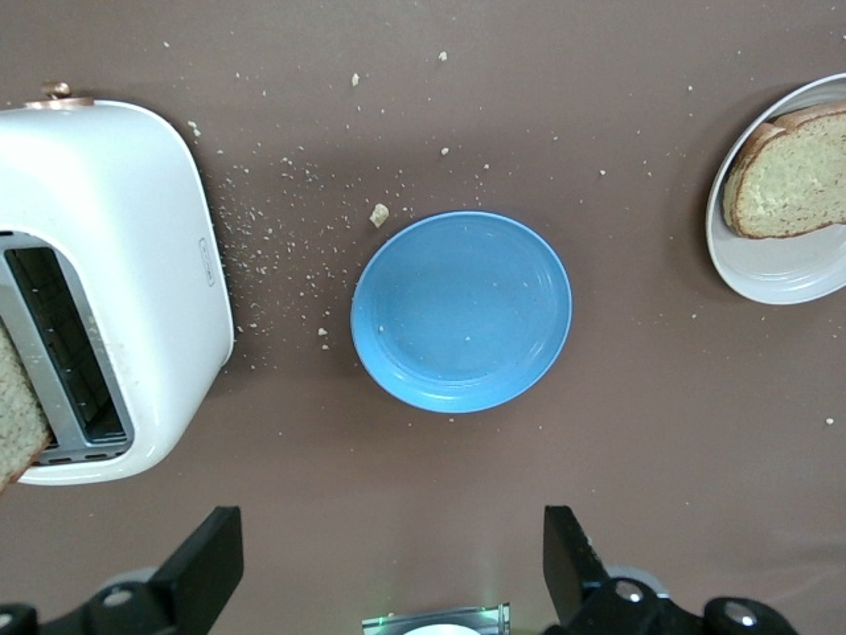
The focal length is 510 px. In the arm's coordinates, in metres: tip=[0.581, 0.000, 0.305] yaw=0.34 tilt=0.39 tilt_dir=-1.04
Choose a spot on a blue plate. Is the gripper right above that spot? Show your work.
Blue plate: at (463, 311)
Where the gripper would land: (385, 240)
Error right in the image ≈ 0.067 m
Error up in the image ≈ -0.077 m
Image right, in the arm's axes = (cos(yaw), sin(yaw)) = (cos(0.34), sin(0.34)) = (0.943, 0.333)
Image up, in the arm's axes = (-sin(yaw), cos(yaw)) = (-0.333, 0.943)
Move = error right × image right + error up × image up = 0.067 × (0.943, 0.333) + (-0.077) × (-0.333, 0.943) = (0.089, -0.050) m
Goal = tip + move = (0.581, 0.000) + (0.089, -0.050) = (0.670, -0.050) m
Length of the move = √(0.089² + (-0.050)²) = 0.102 m
Lined up (within 0.02 m)? 0.102 ≥ 0.02, so no
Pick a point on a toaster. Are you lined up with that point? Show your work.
Toaster: at (120, 265)
Where the gripper would land: (385, 240)
Error right in the image ≈ -0.145 m
Error up in the image ≈ 0.034 m (as if seen from straight overhead; perspective puts the point's pixel below the landing spot)
Image right, in the arm's axes = (cos(yaw), sin(yaw)) = (cos(0.34), sin(0.34)) = (0.943, 0.333)
Image up, in the arm's axes = (-sin(yaw), cos(yaw)) = (-0.333, 0.943)
Move = error right × image right + error up × image up = -0.145 × (0.943, 0.333) + 0.034 × (-0.333, 0.943) = (-0.148, -0.016) m
Goal = tip + move = (0.581, 0.000) + (-0.148, -0.016) = (0.433, -0.016) m
Length of the move = √((-0.148)² + (-0.016)²) = 0.149 m
Lined up (within 0.02 m)? 0.149 ≥ 0.02, so no
